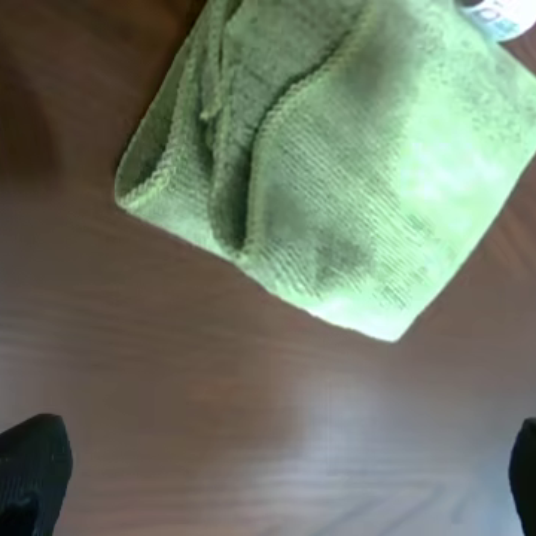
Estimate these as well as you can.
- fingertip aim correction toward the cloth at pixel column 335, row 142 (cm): right 1.6 / up 4.1
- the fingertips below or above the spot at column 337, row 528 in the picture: above
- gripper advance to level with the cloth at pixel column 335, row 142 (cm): 8.0
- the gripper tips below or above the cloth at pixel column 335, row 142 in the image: below
